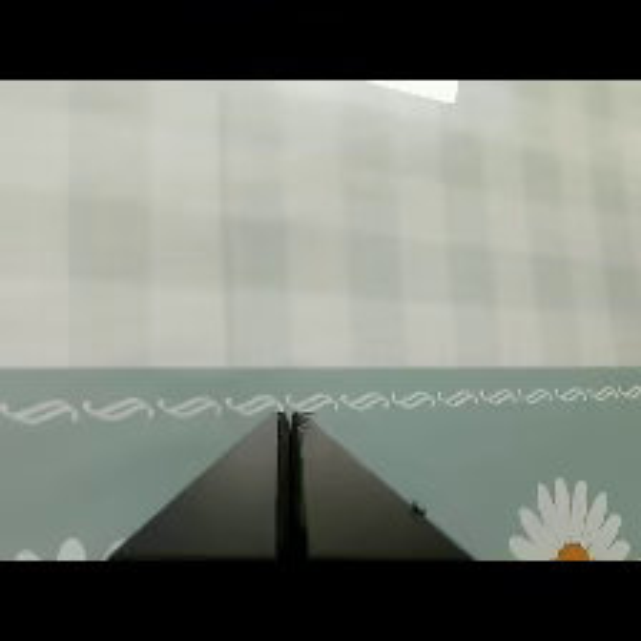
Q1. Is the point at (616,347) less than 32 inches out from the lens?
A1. Yes

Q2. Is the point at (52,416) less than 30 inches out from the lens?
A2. Yes

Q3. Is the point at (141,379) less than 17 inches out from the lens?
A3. Yes

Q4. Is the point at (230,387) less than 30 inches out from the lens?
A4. Yes

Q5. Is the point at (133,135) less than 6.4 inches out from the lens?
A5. No

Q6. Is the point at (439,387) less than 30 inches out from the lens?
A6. Yes

